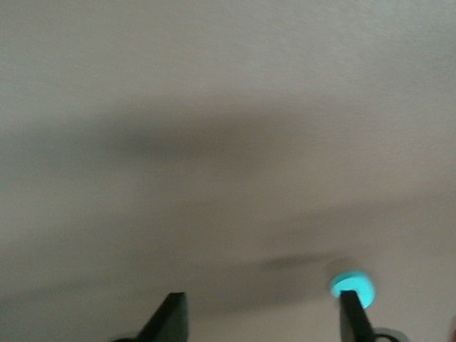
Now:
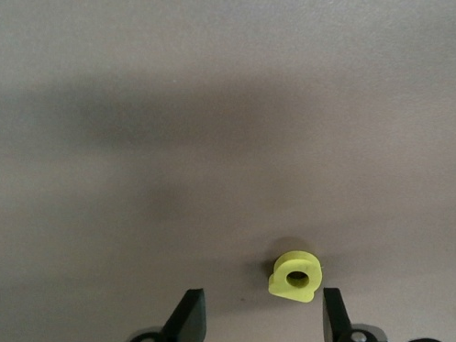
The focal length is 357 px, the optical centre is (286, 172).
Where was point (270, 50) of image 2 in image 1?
[264, 232]
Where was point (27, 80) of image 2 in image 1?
[91, 264]
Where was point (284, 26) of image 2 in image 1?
[274, 215]
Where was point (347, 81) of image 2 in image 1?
[323, 246]
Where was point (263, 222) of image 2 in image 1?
out of view
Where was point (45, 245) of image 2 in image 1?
out of view
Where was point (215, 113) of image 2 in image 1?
[227, 275]
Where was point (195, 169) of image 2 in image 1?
[214, 314]
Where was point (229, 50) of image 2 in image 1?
[235, 234]
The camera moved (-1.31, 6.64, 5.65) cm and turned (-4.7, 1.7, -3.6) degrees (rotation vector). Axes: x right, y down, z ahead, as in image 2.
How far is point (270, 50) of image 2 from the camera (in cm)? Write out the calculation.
In image 1: (264, 232)
Lens distortion: small
Without the rotation = (264, 232) rotated by (4.7, -1.7, 3.6) degrees = (251, 201)
Parallax in y = 201 - 50 = 151 px
Pixels from centre = 201 - 172 = 29 px
Depth = (focal length * move down - pixels from centre * move ahead) / parallax = (357 * 6.64 - 29 * 5.65) / 151 = (2370.48 - 163.85) / 151 = 2206.63 / 151 = 14.6 cm
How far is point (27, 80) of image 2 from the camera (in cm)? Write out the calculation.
In image 1: (91, 264)
Lens distortion: small
Without the rotation = (91, 264) rotated by (4.7, -1.7, 3.6) degrees = (76, 222)
Parallax in y = 222 - 80 = 142 px
Pixels from centre = 222 - 172 = 50 px
Depth = (focal length * move down - pixels from centre * move ahead) / parallax = (357 * 6.64 - 50 * 5.65) / 142 = (2370.48 - 282.5) / 142 = 2087.98 / 142 = 14.7 cm
